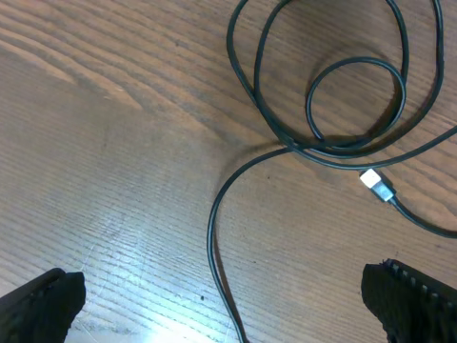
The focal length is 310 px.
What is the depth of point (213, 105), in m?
0.266
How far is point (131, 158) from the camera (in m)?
0.264
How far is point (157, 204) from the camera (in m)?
0.266
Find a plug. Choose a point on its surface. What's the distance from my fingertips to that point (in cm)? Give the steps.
Where the fingertips would meet: pixel (218, 281), depth ≈ 9.5 cm
Plug: pixel (374, 181), depth ≈ 26.9 cm
Ahead = object depth − fingertip depth = 26.9 − 9.5 = 17.4 cm
Right of the fingertips ≈ 13.4 cm
Down from the fingertips ≈ -2.6 cm
Total distance = √(ahead² + right² + down²) = √(17.4² + 13.4² + (-2.6)²) = 22.1 cm
